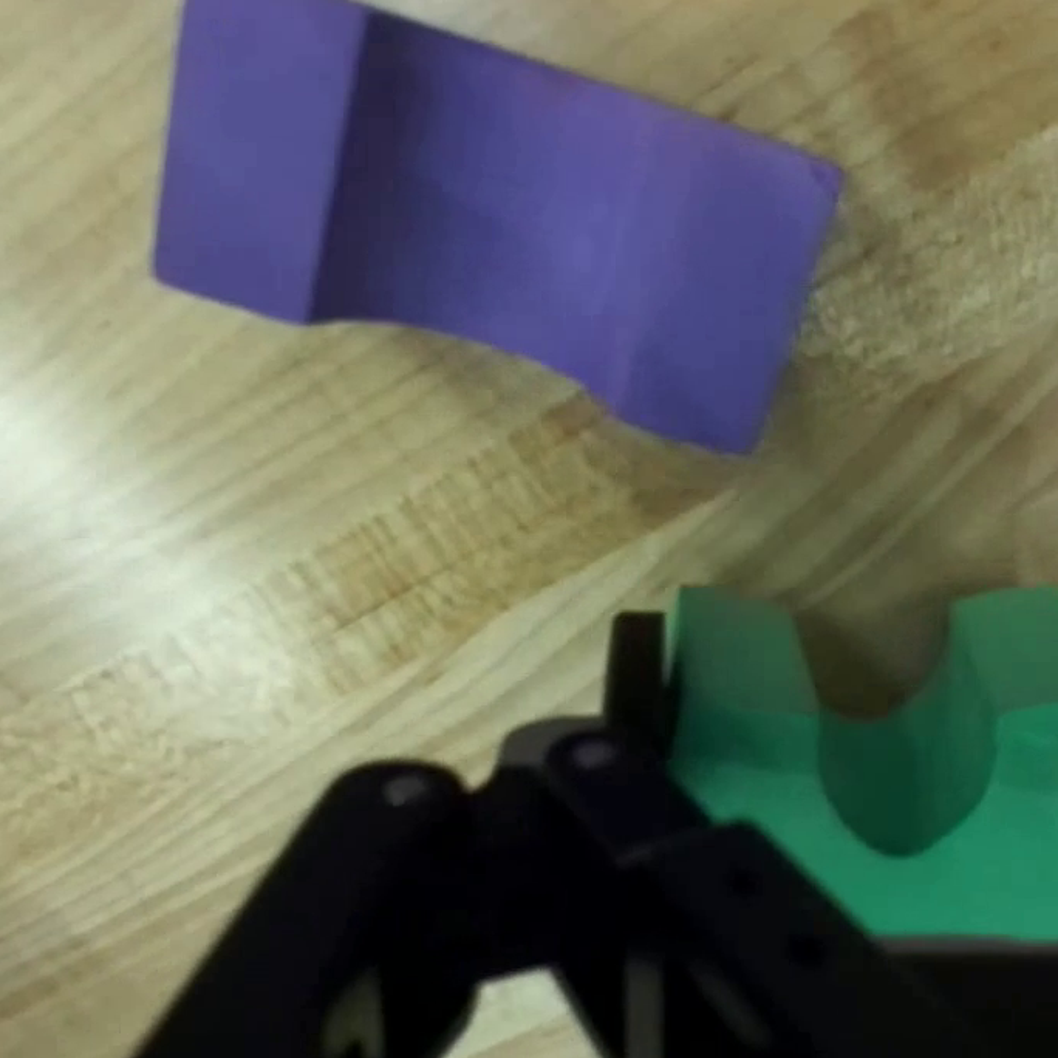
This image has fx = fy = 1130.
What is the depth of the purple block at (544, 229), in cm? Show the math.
True span ≈ 7.4 cm
Opposite edges: (173, 117), (802, 307)
Apparent span = √((802 − 173)² + (307 − 117)²) = 657 px
Depth = focal length × true span ÷ apparent span = 1130 × 7.4 ÷ 657 = 12.7 cm
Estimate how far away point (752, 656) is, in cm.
15.8
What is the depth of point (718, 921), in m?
0.088
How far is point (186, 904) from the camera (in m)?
0.211
